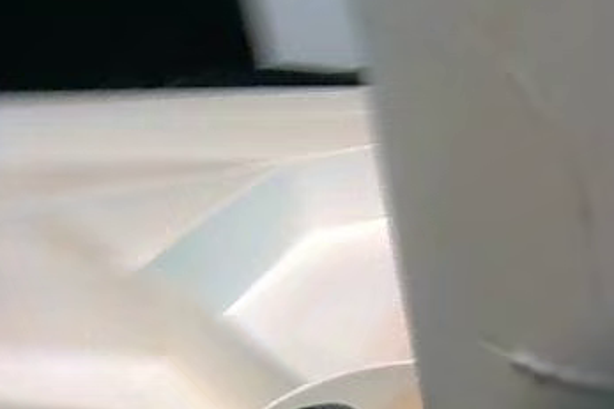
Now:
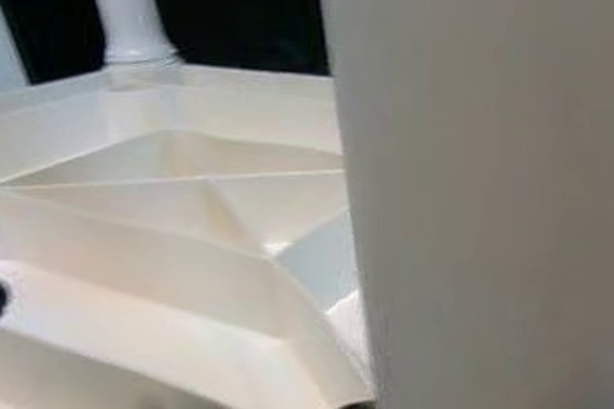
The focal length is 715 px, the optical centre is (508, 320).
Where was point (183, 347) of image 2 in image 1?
[47, 382]
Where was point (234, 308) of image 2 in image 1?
[101, 330]
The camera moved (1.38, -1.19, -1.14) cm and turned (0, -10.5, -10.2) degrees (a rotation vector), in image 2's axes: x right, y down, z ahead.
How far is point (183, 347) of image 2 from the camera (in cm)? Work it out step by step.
Match in image 1: (47, 382)
Lens distortion: small
With the camera's turn undone = (47, 382) rotated by (0, 10.5, 10.2) degrees = (211, 312)
Parallax in y = 312 - 347 = -35 px
Pixels from centre = 312 - 320 = -8 px
Depth = (focal length · move down - pixels from centre · move ahead) / parallax = (715 · (-1.19) - (-8) · (-1.14)) / (-35) = (-850.85 - 9.12) / (-35) = -859.97 / (-35) = 24.6 cm
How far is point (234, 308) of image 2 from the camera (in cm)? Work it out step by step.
Match in image 1: (101, 330)
Lens distortion: small
With the camera's turn undone = (101, 330) rotated by (0, 10.5, 10.2) degrees = (263, 274)
Parallax in y = 274 - 308 = -34 px
Pixels from centre = 274 - 320 = -46 px
Depth = (focal length · move down - pixels from centre · move ahead) / parallax = (715 · (-1.19) - (-46) · (-1.14)) / (-34) = (-850.85 - 52.44) / (-34) = -903.29 / (-34) = 26.6 cm
